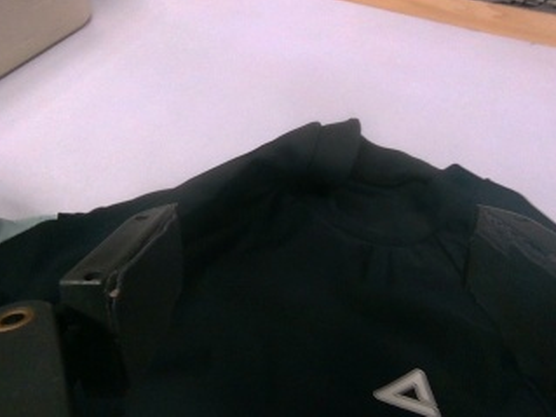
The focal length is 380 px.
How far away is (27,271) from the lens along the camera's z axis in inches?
7.48

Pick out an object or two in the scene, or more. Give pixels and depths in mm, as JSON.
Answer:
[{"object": "white triangle logo", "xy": [410, 393], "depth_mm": 152}, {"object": "collar", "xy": [335, 143], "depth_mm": 227}]

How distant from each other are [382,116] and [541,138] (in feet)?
0.349

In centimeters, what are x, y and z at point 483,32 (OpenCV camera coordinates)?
(19.8, -17.0, 35.9)

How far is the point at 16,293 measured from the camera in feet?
0.600

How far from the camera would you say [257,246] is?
8.09 inches

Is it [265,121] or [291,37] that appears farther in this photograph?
[291,37]

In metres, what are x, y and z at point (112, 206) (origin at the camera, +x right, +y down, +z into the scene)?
(-0.100, -0.001, 0.230)

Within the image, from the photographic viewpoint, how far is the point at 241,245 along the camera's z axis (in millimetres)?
205

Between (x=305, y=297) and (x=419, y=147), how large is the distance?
5.32 inches

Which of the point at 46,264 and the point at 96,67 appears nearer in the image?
the point at 46,264

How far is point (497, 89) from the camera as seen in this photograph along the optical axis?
0.282 meters

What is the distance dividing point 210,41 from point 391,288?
0.900ft

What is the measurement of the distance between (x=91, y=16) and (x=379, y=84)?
0.960 feet

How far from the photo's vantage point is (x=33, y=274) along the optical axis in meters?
0.190

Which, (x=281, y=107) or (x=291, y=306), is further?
(x=281, y=107)

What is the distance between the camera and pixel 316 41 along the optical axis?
33.3cm

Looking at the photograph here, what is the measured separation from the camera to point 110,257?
7.5cm
